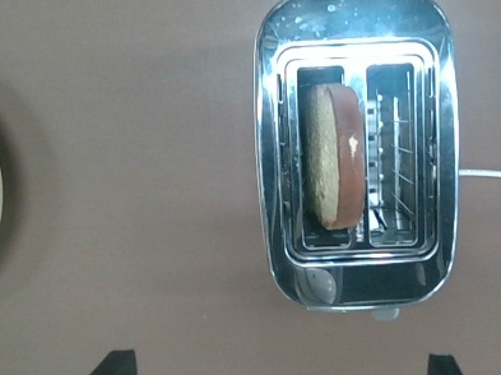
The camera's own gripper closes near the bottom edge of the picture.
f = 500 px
Q: Gripper aimed at the bread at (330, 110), within 2 in? Reply YES or NO.
A: NO.
Q: on the wrist cam picture how far up or down is the toaster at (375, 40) from where the fingers aim
(Unit: inches)
A: 5.6 in up.
Q: Is the gripper going to be short of the toaster even after moving 20 in in the direction it points? Reply YES or NO.
A: NO.
Q: Looking at the image, is the toaster situated on the gripper's left or right?
A: Right.
